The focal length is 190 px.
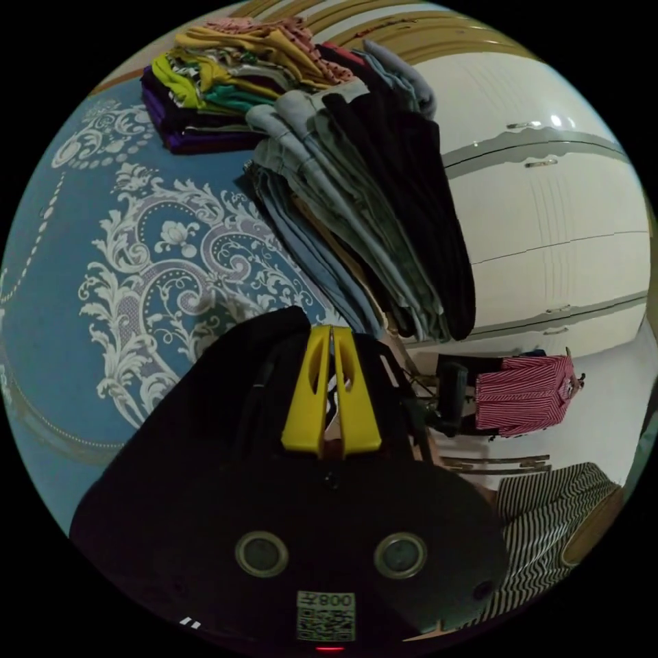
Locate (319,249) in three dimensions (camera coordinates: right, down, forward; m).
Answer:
(-0.024, -0.155, 0.319)

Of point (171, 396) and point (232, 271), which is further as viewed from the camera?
point (232, 271)

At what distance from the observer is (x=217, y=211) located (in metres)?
0.248

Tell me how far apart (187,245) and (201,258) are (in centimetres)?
3.0

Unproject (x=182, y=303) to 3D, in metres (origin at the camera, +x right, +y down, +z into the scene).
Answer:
(-0.196, -0.043, 0.205)

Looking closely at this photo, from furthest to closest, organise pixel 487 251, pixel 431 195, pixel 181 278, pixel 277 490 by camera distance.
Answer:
pixel 487 251
pixel 181 278
pixel 431 195
pixel 277 490

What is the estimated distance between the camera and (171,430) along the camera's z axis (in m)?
0.163

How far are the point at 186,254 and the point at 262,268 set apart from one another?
12.9 centimetres

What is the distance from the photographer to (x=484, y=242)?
965 millimetres

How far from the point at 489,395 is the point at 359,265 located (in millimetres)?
1670

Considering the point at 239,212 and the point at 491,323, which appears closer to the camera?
the point at 239,212

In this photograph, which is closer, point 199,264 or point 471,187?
point 199,264

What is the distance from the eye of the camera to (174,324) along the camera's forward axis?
19.4 centimetres

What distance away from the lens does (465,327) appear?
32.3 centimetres

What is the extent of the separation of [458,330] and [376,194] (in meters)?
0.286

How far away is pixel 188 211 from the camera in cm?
21.1

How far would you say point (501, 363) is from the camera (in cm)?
124.5

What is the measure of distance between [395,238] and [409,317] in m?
0.179

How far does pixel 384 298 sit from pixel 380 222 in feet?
0.532

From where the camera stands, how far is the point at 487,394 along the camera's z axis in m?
1.248

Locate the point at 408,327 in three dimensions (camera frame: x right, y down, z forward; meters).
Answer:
(0.161, -0.020, 0.390)

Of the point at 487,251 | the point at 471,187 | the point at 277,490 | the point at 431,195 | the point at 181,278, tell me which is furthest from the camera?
the point at 487,251

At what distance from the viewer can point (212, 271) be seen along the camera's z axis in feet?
0.789
